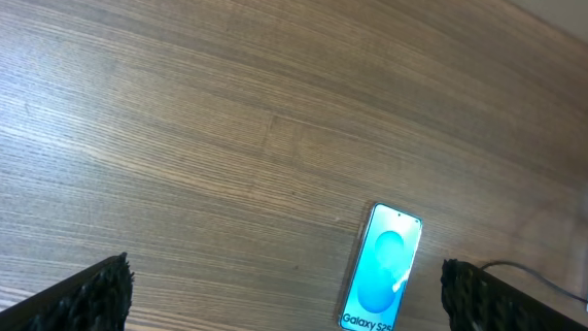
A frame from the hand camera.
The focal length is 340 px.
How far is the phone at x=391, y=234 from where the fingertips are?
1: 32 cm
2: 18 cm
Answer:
1
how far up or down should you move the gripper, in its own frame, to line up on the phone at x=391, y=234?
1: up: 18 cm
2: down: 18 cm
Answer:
2
